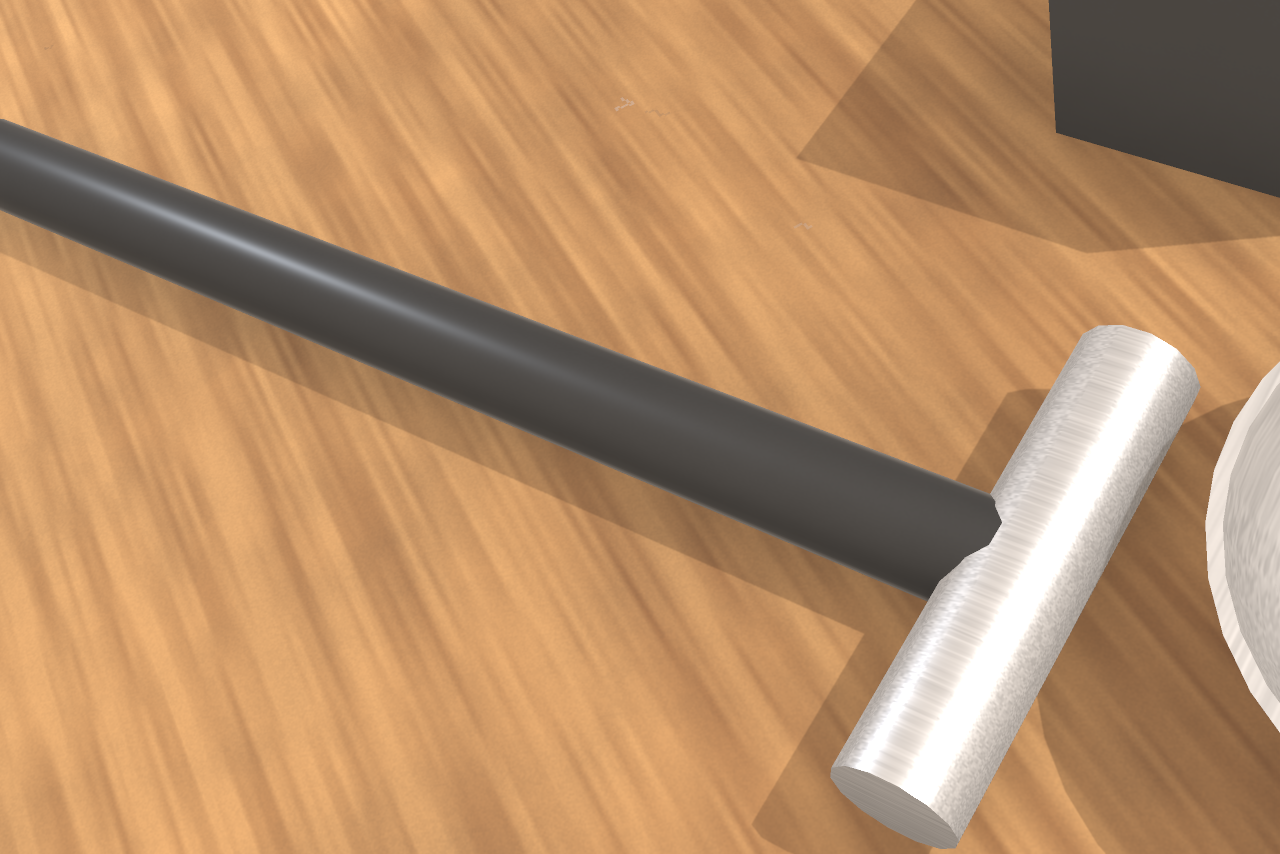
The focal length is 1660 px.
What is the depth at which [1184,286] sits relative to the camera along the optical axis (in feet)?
1.236

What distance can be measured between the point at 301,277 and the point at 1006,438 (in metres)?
0.175

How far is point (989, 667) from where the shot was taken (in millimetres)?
309

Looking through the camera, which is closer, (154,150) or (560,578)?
(560,578)

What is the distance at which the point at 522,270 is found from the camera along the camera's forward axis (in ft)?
1.406

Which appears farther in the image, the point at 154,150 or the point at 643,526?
the point at 154,150

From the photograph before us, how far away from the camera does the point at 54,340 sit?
1.495 feet

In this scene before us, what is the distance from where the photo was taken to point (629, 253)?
423 mm

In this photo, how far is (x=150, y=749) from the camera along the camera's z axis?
372 millimetres

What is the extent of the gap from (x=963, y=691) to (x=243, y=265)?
8.48 inches

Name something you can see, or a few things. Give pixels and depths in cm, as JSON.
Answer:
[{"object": "hammer", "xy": [717, 457], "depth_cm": 35.2}]

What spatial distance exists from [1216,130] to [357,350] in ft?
0.681

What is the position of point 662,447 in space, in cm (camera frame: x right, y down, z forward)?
(0.5, 0.4, 35.8)

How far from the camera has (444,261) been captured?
1.434ft

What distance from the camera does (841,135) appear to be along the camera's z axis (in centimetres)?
42.9

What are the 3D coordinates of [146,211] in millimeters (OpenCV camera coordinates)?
(-130, -57, 438)

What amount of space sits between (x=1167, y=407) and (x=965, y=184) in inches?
3.77

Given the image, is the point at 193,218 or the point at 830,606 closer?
the point at 830,606
